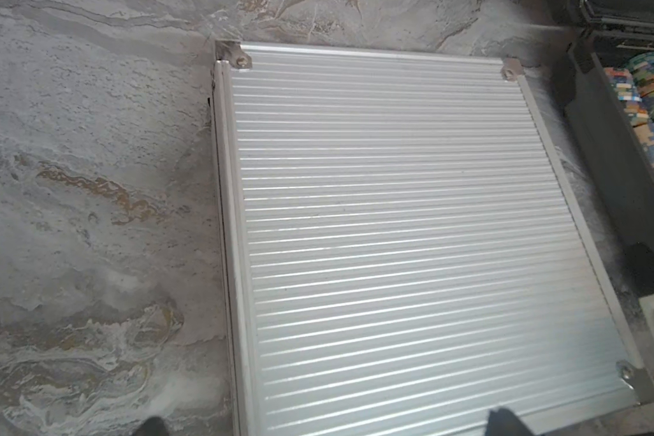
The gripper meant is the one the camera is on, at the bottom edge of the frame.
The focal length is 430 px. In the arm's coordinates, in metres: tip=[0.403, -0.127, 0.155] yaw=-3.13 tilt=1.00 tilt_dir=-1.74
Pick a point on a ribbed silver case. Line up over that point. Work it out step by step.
Ribbed silver case: at (422, 297)
Spot straight below the gripper: (275, 435)
Gap right in the image ≈ 0.066 m
Gap up in the image ≈ 0.053 m
Image right, in the arm's axes = (cos(yaw), sin(yaw)) = (cos(-3.13), sin(-3.13)) = (-1.000, -0.012)
Image up, in the arm's axes = (-sin(yaw), cos(yaw)) = (0.012, -1.000)
Move = gap right * image right + gap up * image up = 0.066 * (-1.000, -0.012) + 0.053 * (0.012, -1.000) = (-0.065, -0.054) m
Target = tip + move = (0.403, -0.127) + (-0.065, -0.054) = (0.338, -0.181) m
Length of the move = sqrt((-0.065)^2 + (-0.054)^2) = 0.085 m
Lined up before moving (within 0.02 m)? 0.085 >= 0.02, so no
